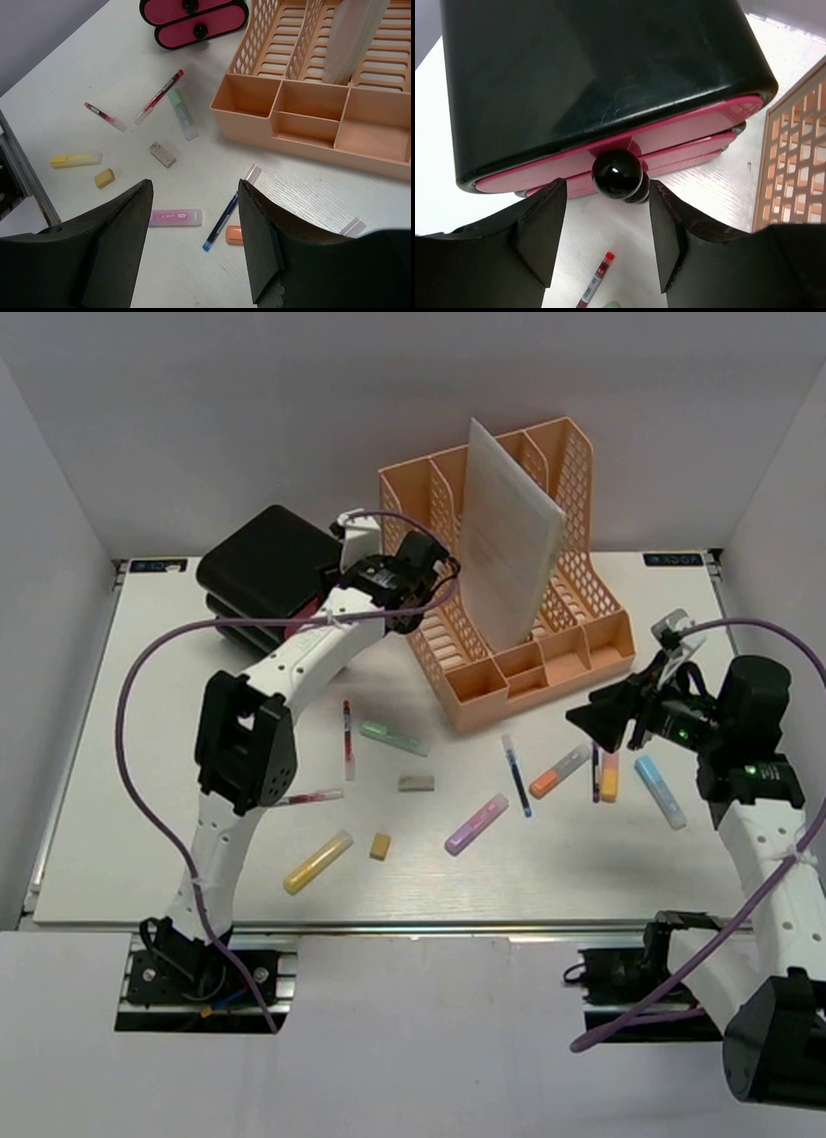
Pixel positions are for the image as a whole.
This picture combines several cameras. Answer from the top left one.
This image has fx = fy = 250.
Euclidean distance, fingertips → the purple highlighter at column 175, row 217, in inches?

9.3 inches

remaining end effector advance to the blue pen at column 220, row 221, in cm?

7.3 centimeters

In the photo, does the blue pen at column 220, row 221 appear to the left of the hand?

no

